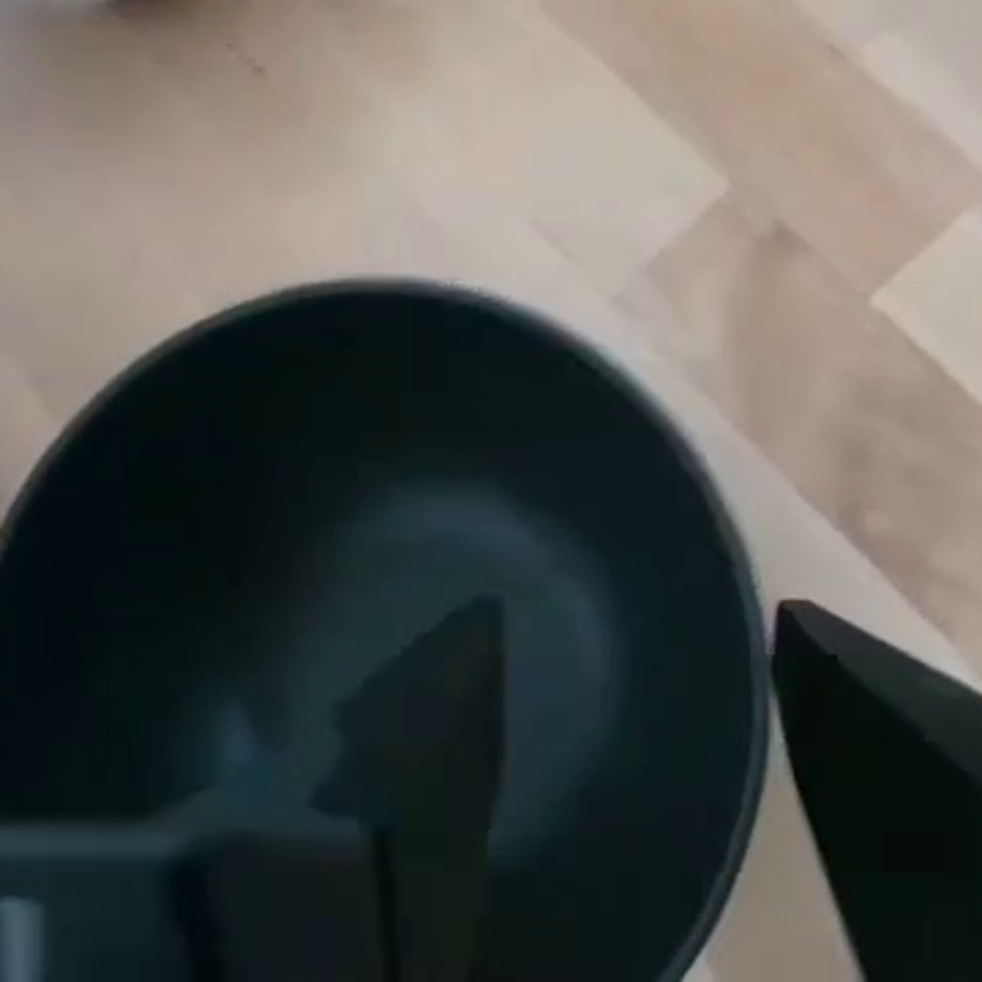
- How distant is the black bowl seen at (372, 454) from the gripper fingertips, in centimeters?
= 11.2
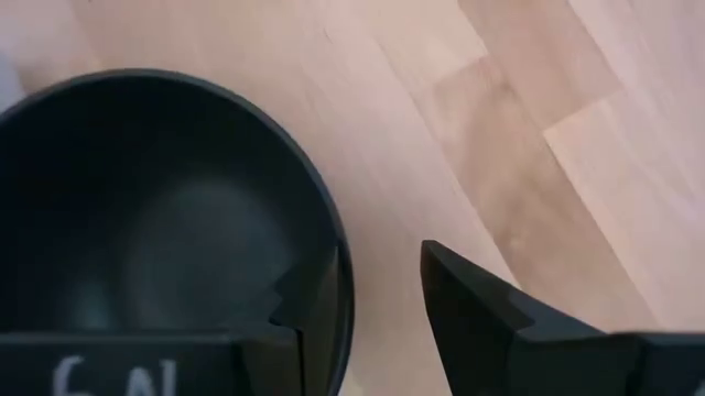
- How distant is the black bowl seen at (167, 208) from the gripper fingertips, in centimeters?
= 10.3
